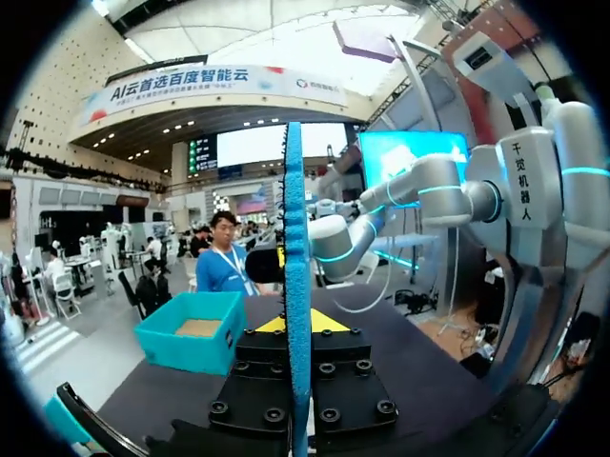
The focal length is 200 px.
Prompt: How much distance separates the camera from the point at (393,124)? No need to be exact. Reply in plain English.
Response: Looks like 3.3 meters.

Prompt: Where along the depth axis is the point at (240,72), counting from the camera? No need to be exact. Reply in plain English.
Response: Close to 4.2 meters.

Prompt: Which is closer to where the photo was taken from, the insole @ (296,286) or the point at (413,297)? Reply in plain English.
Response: The insole @ (296,286) is closer to the camera.

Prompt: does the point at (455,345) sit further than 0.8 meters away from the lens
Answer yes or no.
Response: Yes

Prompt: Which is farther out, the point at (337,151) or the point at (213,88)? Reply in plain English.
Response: The point at (337,151) is farther.

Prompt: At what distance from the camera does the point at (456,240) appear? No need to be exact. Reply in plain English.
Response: Maybe 1.5 meters.

